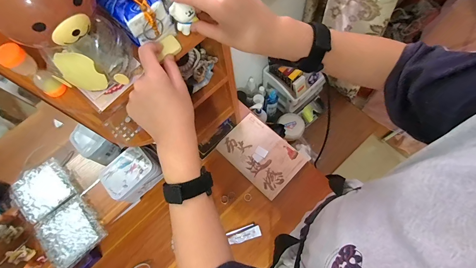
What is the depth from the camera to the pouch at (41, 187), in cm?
55.8
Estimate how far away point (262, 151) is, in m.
0.674
